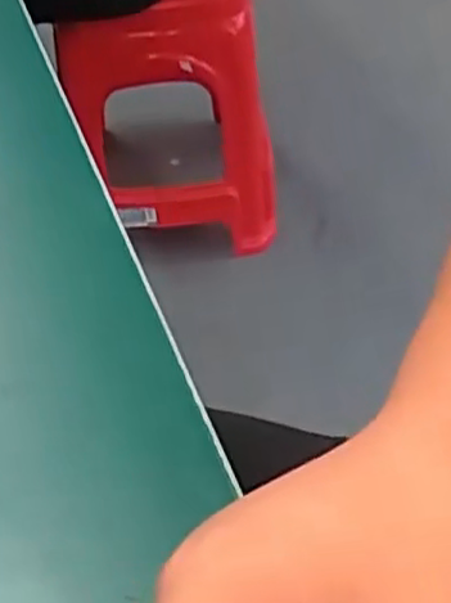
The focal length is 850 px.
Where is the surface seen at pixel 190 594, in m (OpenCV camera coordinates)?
(-0.007, 0.063, 0.178)

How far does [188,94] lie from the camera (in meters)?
1.600

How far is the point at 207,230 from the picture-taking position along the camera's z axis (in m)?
1.367

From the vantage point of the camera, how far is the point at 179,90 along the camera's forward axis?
159.5cm

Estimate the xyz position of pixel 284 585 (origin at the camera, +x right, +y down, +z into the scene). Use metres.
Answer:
(0.012, 0.059, 0.174)

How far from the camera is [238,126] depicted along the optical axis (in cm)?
126.7

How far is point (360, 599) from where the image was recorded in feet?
0.569

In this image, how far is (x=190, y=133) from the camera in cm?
165.0

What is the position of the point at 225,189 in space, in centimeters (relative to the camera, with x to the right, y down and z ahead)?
(-0.3, -16.8, 131.4)

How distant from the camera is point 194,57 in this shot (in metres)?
1.182

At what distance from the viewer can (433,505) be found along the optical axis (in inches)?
7.36

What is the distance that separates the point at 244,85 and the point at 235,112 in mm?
39

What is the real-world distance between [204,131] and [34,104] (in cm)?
121.4

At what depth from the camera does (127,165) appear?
63.72 inches

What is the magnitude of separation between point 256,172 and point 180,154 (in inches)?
13.38
